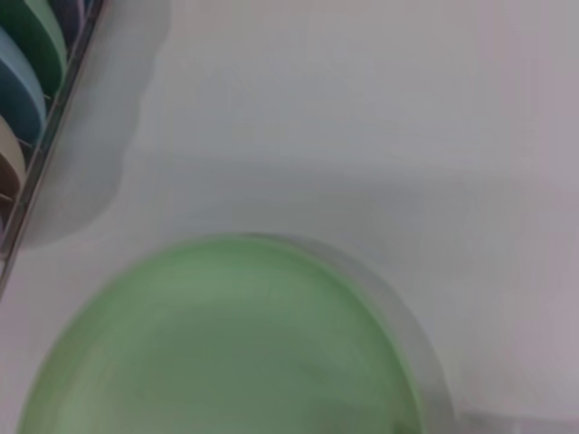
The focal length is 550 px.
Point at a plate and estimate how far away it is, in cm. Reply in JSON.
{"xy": [232, 334], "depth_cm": 28.9}
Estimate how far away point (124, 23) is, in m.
0.381
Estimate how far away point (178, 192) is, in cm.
32.4
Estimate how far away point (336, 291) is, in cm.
27.0
